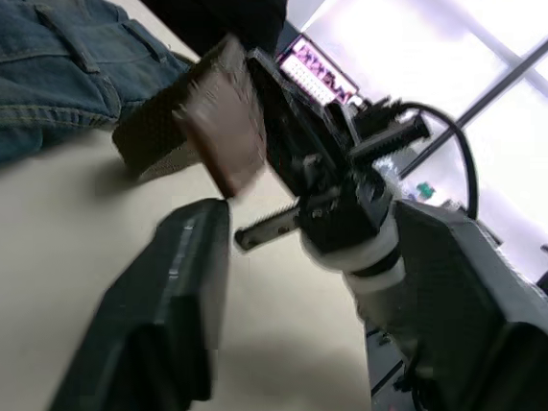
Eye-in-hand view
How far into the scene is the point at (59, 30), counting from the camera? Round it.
The depth is 27 centimetres.
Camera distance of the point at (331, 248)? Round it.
21 centimetres, roughly.
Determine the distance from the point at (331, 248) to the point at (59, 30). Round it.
Just about 25 centimetres.
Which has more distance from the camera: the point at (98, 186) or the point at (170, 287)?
The point at (98, 186), by depth.
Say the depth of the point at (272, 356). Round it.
About 22 centimetres from the camera.
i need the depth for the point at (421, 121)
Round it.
The depth is 20 centimetres.
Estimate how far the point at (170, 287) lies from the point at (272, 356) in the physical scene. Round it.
Close to 18 centimetres.
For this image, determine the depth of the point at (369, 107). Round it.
Depth: 23 centimetres.
